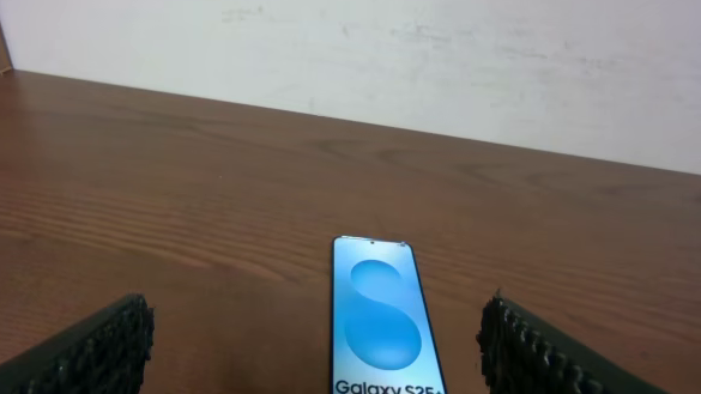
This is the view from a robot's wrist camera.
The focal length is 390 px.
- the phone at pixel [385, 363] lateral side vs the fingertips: right
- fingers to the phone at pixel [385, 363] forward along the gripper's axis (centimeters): 10.8
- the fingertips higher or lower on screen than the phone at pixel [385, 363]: higher
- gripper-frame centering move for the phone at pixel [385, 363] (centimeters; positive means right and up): 4.4, -15.3
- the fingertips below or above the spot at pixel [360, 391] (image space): above
